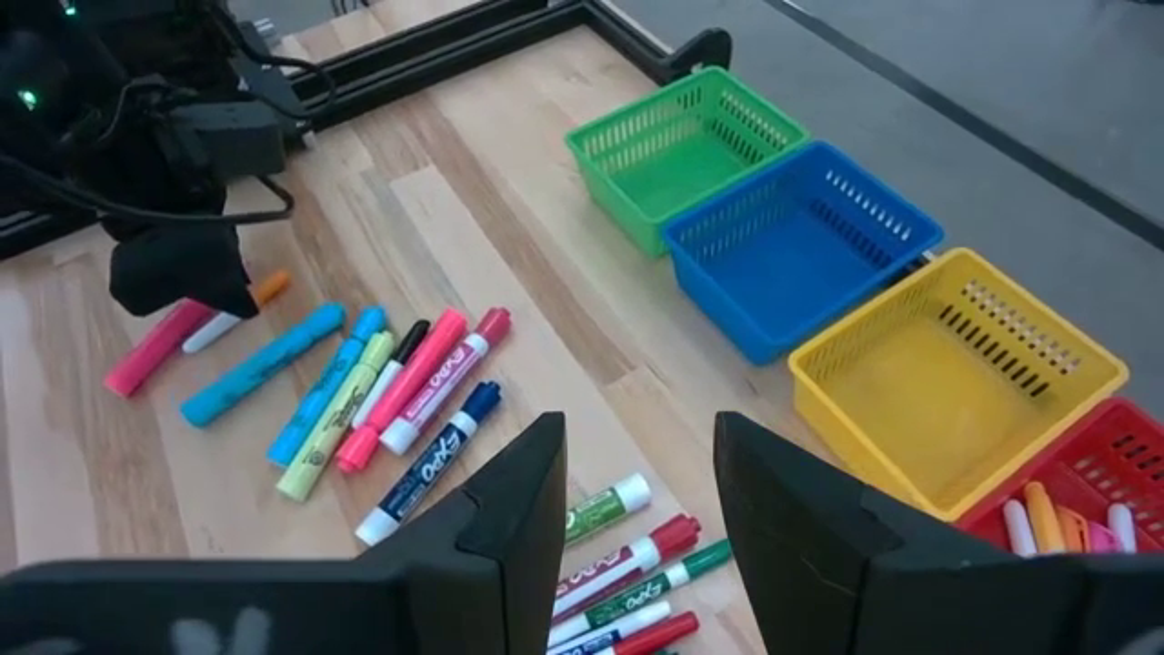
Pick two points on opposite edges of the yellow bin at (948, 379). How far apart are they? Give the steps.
Real size ≈ 15.1 cm
Edges: (843, 461), (1039, 302)
Size in the image = √((1039 - 843)² + (461 - 302)²) = 252 px
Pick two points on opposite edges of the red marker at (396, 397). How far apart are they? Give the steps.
Real size ≈ 12.6 cm
Edges: (342, 470), (459, 313)
Size in the image = √((459 - 342)² + (470 - 313)²) = 196 px
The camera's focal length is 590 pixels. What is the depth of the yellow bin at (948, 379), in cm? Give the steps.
Distance from the camera = focal length · real size / size in the image = 590 · 15.1 / 252 = 35.4 cm
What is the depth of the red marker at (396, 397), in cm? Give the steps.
Distance from the camera = focal length · real size / size in the image = 590 · 12.6 / 196 = 37.9 cm
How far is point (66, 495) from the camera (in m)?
0.372
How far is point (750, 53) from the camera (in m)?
2.018
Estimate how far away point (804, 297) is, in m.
0.424
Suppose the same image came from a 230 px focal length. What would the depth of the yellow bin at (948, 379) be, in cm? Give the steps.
Distance from the camera = focal length · real size / size in the image = 230 · 15.1 / 252 = 13.8 cm
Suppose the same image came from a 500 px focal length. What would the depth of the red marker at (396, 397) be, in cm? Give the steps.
Distance from the camera = focal length · real size / size in the image = 500 · 12.6 / 196 = 32.1 cm
